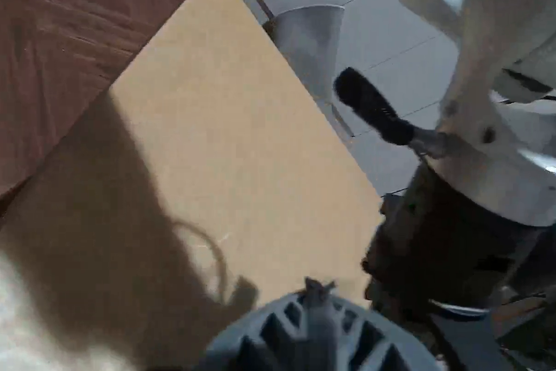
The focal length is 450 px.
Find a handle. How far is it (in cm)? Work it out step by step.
Location: (355, 91)
Edge pixels: (338, 75), (409, 143)
Size in the image = √((409 - 338)² + (143 - 75)²) = 98 px
Physical size ≈ 4.7 cm
Distance = focal length · physical size / size in the image = 450 · 4.7 / 98 = 21.6 cm
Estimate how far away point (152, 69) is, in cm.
35.2
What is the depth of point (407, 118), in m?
2.78
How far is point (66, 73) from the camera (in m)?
1.18
